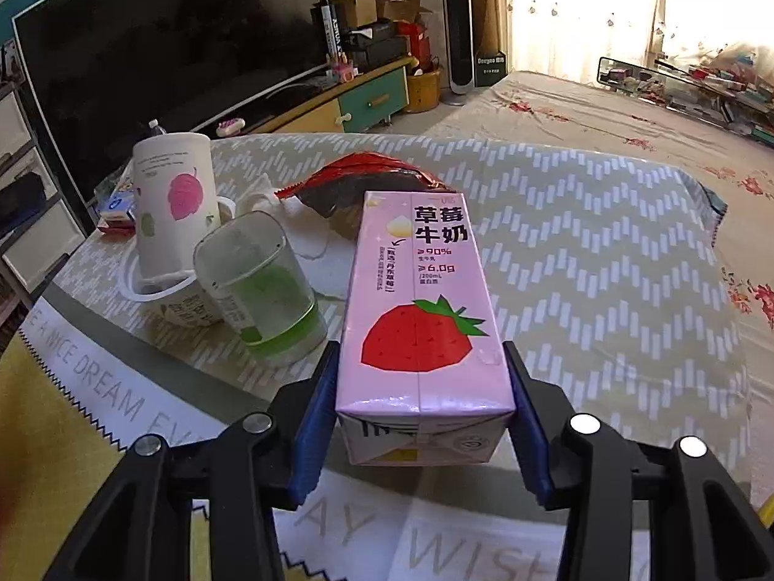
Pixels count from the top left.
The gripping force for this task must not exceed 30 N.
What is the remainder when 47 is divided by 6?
The remainder is 5.
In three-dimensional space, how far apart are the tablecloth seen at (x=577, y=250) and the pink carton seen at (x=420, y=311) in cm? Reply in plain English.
Approximately 14.7 centimetres.
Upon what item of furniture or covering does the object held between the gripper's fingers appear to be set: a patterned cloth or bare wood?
A patterned cloth.
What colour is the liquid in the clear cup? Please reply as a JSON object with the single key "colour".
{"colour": "green"}
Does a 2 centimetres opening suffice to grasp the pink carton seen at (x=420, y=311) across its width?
no
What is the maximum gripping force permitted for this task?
The maximum permitted gripping force is 30 N.
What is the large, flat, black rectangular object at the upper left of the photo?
It is a television screen.
